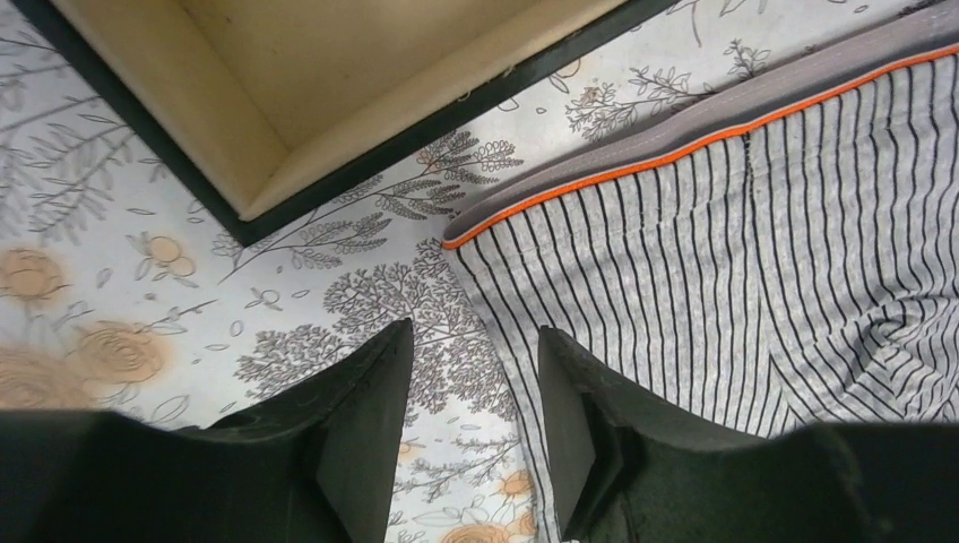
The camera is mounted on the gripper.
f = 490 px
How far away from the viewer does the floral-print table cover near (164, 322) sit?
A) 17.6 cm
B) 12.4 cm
A
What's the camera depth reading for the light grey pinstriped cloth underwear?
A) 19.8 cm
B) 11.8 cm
A
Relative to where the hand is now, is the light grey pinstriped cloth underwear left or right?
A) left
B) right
B
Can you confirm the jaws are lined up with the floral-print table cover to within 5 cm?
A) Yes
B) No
B
